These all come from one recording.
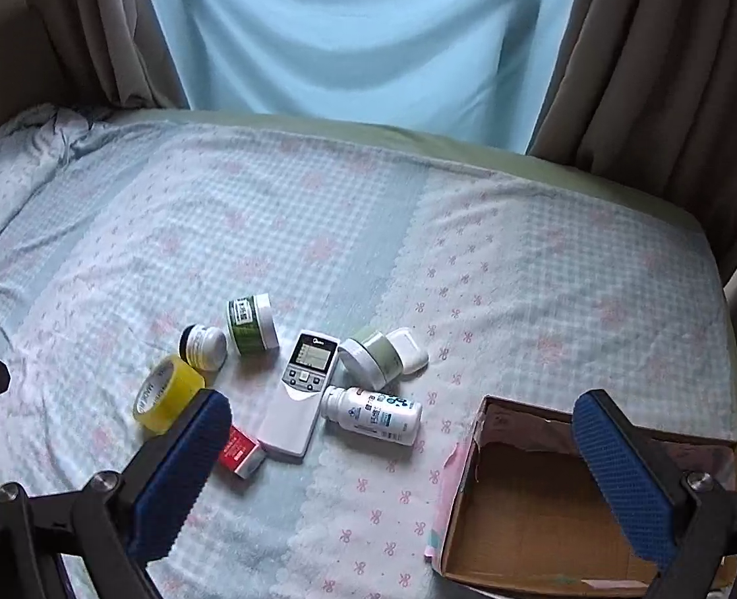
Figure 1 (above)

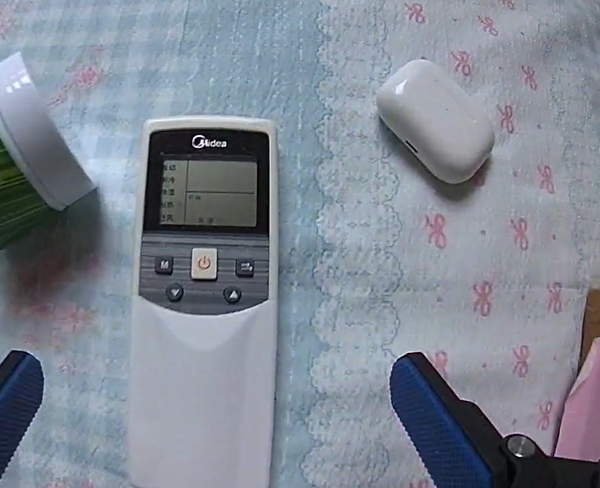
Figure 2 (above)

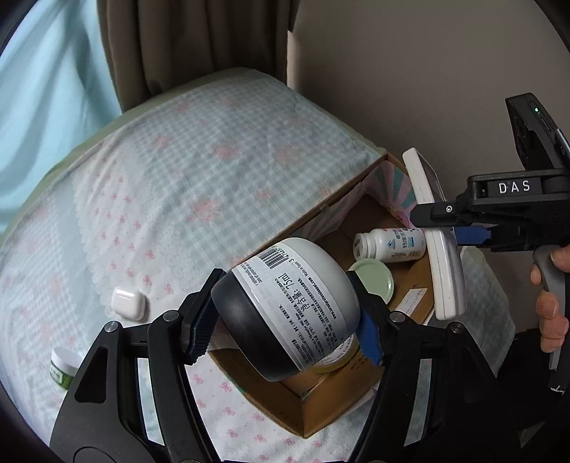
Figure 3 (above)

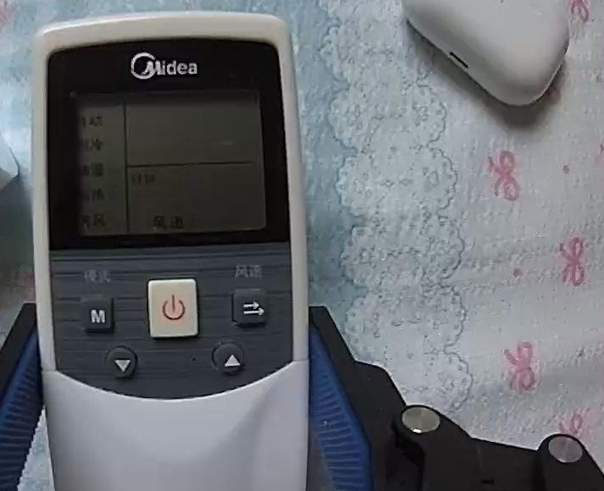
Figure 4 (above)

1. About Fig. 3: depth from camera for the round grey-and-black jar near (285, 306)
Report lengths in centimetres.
Close to 7.4 centimeters.
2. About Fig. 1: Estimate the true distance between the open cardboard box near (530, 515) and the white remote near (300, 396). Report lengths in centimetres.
I'd say 28.5 centimeters.
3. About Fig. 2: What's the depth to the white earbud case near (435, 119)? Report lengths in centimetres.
Close to 17.2 centimeters.
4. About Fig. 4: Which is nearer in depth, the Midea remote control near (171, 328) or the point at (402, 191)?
The nearer one is the Midea remote control near (171, 328).
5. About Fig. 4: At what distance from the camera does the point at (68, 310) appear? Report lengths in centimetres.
It's about 9.6 centimeters away.
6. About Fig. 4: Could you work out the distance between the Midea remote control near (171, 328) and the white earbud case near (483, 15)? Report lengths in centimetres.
About 12.5 centimeters apart.
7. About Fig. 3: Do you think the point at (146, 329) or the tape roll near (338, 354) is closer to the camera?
The point at (146, 329) is nearer.
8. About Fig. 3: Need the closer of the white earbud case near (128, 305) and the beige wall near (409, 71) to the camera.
Going with the white earbud case.
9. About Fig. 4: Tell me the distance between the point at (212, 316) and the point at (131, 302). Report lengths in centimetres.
My estimate is 1.6 centimeters.
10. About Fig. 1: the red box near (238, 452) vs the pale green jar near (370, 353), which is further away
Probably the pale green jar.
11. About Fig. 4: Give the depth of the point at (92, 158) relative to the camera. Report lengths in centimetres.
That's 9.5 centimeters.
